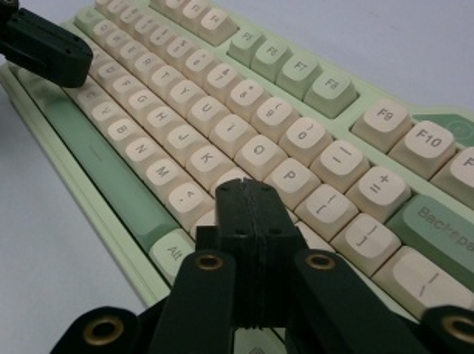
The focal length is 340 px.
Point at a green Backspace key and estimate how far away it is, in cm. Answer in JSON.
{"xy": [453, 241], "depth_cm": 11.1}
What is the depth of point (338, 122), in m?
0.153
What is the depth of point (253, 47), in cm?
17.9
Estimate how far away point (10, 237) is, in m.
0.185
